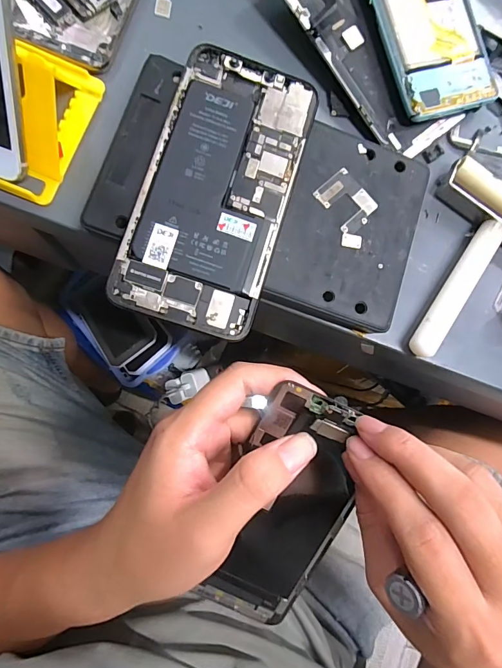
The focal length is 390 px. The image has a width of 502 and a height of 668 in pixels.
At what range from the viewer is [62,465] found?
394 millimetres

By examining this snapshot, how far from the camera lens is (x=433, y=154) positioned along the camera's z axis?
25.3cm

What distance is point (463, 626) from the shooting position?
0.535ft

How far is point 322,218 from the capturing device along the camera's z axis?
22.2 cm

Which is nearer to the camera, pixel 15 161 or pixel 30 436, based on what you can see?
pixel 15 161

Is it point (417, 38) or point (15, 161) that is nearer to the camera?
point (15, 161)

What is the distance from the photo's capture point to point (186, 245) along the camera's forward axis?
0.202m

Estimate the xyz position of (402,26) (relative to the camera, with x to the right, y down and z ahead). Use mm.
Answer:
(93, -189, 237)

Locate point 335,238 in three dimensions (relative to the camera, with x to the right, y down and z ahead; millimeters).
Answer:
(49, -55, 222)

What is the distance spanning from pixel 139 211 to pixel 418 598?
225 mm

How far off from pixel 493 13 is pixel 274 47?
0.153 metres

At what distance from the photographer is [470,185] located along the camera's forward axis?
0.246m

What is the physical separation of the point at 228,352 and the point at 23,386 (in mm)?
378

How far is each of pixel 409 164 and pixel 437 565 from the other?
212 millimetres

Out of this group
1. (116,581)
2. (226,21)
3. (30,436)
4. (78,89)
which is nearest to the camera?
(116,581)

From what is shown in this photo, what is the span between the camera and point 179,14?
0.784 feet

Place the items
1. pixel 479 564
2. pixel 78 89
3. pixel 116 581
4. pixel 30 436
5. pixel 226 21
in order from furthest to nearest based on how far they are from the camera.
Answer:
pixel 30 436, pixel 226 21, pixel 78 89, pixel 116 581, pixel 479 564

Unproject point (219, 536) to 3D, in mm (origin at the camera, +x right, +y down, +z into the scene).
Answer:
(-14, 92, 176)

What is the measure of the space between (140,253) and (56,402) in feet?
0.943

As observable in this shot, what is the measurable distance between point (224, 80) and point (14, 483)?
0.391 metres

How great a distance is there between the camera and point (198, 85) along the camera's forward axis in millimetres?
212

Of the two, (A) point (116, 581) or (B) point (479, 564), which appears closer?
(B) point (479, 564)

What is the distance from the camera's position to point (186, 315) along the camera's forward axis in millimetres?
199
